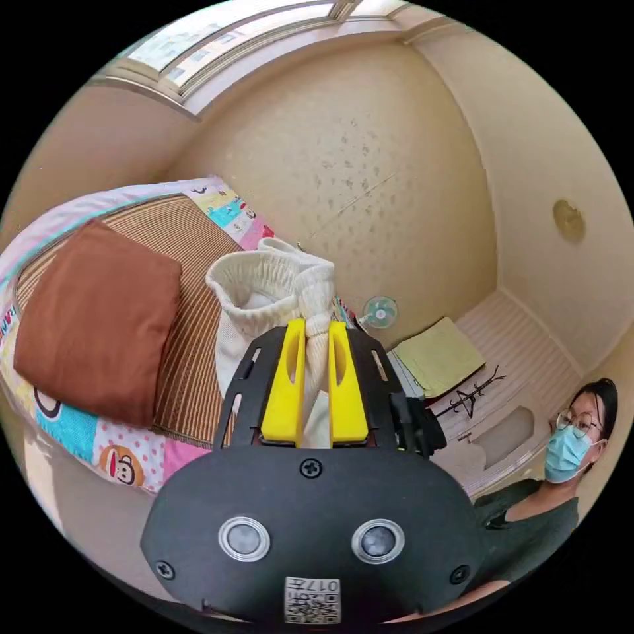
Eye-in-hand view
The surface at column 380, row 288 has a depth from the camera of 1.93 m.
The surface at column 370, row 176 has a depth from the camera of 1.21 m.
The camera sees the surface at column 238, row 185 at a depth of 1.14 m.
